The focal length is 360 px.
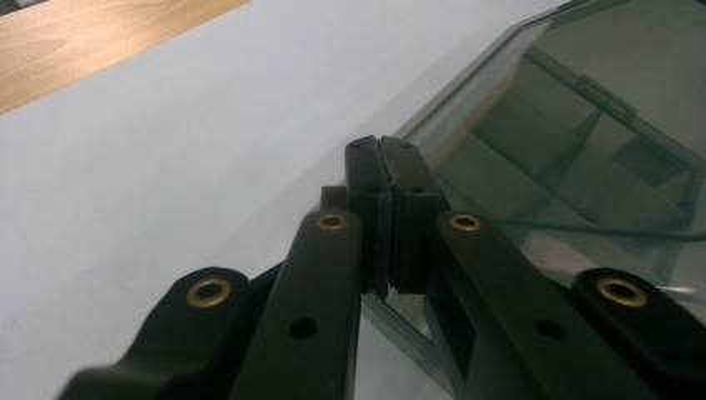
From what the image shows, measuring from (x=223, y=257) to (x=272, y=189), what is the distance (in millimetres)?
44

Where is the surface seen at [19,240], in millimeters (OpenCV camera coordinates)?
(-151, 18, 162)

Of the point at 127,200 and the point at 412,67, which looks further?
the point at 412,67

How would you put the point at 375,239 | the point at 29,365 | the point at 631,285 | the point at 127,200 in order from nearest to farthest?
1. the point at 631,285
2. the point at 375,239
3. the point at 29,365
4. the point at 127,200

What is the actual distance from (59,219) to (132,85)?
87 mm

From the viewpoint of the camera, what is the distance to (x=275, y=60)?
239 mm

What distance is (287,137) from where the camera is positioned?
0.21 metres

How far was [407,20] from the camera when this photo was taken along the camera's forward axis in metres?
0.28

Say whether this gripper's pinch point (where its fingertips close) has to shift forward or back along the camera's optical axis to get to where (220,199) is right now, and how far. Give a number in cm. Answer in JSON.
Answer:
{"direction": "forward", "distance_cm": 8.1}

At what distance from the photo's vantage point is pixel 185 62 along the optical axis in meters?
0.23

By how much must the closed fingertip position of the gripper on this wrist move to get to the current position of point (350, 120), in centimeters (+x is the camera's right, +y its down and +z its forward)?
(-0.6, -4.5, 11.9)

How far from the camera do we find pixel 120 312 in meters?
0.16

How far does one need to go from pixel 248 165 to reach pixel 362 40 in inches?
5.25

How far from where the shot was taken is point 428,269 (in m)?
0.09

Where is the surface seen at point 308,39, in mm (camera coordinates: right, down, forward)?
(-31, -114, 254)

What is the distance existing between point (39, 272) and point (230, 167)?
0.313ft

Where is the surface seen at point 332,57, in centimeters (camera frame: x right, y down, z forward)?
(-1.5, -9.9, 25.0)

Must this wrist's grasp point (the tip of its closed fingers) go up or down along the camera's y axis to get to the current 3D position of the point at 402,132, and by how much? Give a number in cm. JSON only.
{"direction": "up", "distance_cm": 3.8}

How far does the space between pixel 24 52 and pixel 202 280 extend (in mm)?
270

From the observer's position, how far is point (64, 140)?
0.19 m

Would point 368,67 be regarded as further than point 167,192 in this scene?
Yes

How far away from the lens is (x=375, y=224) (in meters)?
0.09

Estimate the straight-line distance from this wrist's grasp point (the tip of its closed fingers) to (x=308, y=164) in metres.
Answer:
0.10

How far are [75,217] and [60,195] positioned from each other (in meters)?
0.01

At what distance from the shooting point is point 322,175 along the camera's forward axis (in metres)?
0.20

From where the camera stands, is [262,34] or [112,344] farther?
[262,34]

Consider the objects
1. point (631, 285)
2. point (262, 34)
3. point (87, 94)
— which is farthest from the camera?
point (262, 34)
